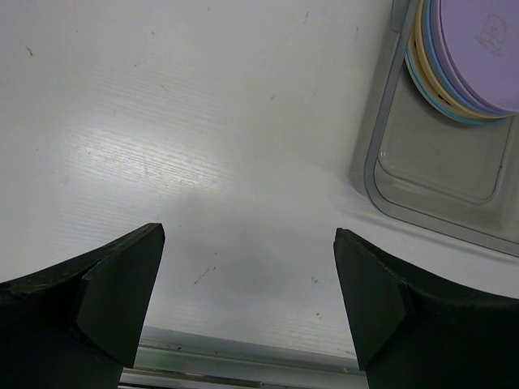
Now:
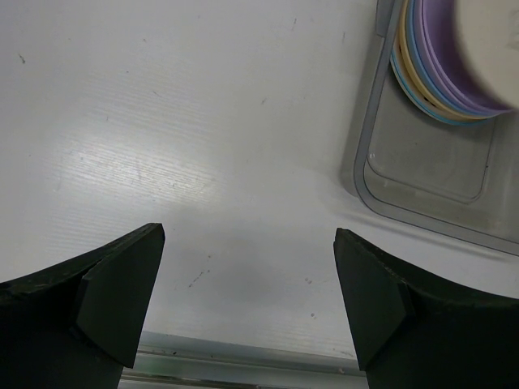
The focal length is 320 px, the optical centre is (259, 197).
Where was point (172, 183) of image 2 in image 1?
[179, 179]
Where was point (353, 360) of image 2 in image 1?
[355, 360]
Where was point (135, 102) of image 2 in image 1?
[143, 96]
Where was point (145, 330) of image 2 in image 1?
[150, 326]
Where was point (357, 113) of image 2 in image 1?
[368, 110]
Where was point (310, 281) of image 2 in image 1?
[316, 280]
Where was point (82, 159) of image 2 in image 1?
[89, 153]
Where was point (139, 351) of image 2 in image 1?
[144, 346]
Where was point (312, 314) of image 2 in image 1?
[317, 314]
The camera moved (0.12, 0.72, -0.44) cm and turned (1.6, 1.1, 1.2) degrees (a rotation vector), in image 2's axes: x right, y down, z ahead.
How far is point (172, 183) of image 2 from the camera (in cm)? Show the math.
In image 1: (179, 179)
Lens distortion: small
With the camera's turn undone = (179, 179) rotated by (-1.6, -1.1, -1.2) degrees = (172, 190)
Disparity in y = 190 - 183 = 7 px, too small to triangulate
Depth: about 33.6 cm
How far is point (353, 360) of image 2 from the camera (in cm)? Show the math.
In image 1: (355, 360)
Lens distortion: small
With the camera's turn undone = (355, 360) rotated by (-1.6, -1.1, -1.2) degrees = (353, 368)
Disparity in y = 368 - 360 = 8 px, too small to triangulate
Depth: about 38.3 cm
